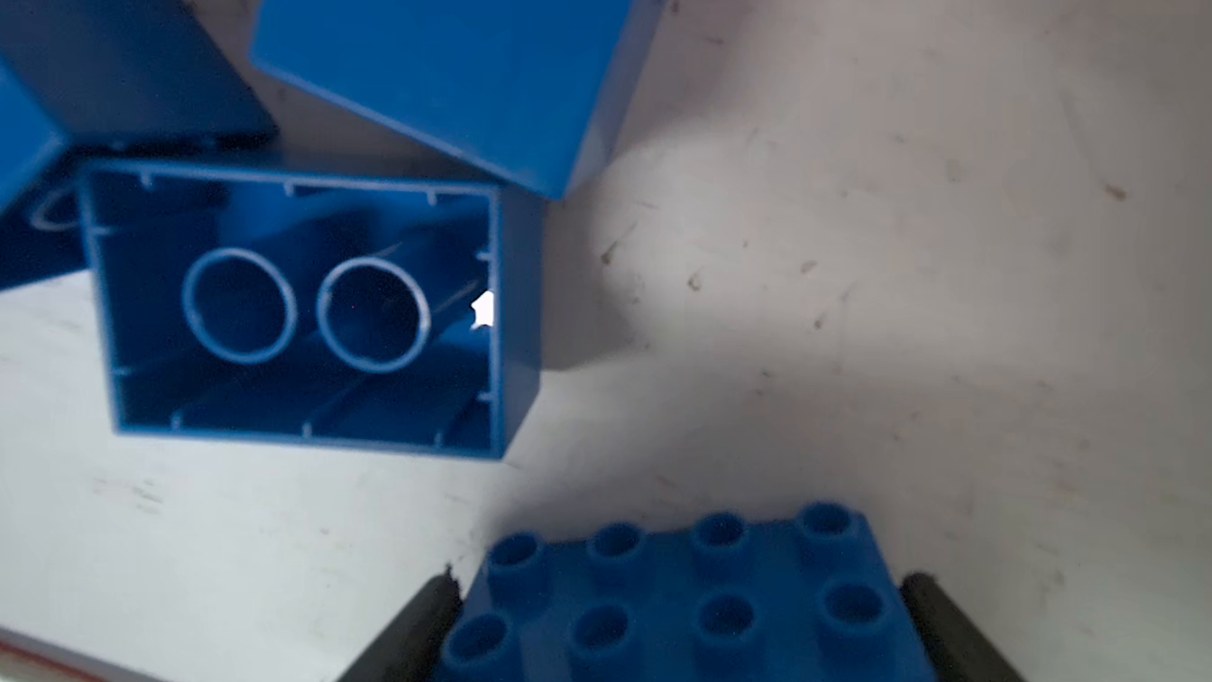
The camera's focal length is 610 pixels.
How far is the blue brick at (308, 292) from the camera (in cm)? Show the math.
Real size ≈ 3.2 cm
Endpoints: (298, 443), (318, 165)
Size in the image = √((318 - 298)² + (443 - 165)²) = 279 px
Depth = focal length · real size / size in the image = 610 · 3.2 / 279 = 7.0 cm
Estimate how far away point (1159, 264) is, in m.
0.09
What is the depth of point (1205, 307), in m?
0.09
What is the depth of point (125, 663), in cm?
10.9
